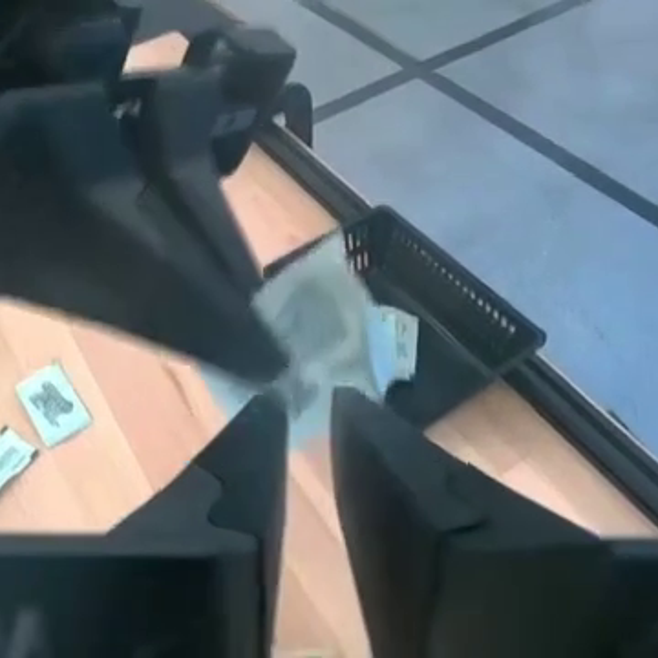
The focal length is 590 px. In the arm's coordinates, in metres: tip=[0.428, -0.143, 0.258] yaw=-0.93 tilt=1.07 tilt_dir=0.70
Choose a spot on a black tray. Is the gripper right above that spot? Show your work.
Black tray: pixel (477, 337)
Going straight down, the gripper lands: below the picture
Offset right in the picture ≈ 0.127 m
Offset up in the picture ≈ 0.199 m
Picture right, in the arm's axes = (cos(yaw), sin(yaw)) = (cos(-0.93), sin(-0.93)) = (0.598, -0.802)
Picture up, in the arm's axes = (-sin(yaw), cos(yaw)) = (0.802, 0.598)
Move = offset right · picture right + offset up · picture up = 0.127 · (0.598, -0.802) + 0.199 · (0.802, 0.598) = (0.236, 0.017) m
New position = tip + move = (0.428, -0.143) + (0.236, 0.017) = (0.664, -0.126) m
Distance to move = √(0.236² + 0.017²) = 0.237 m
Lined up (within 0.02 m)? 0.237 ≥ 0.02, so no
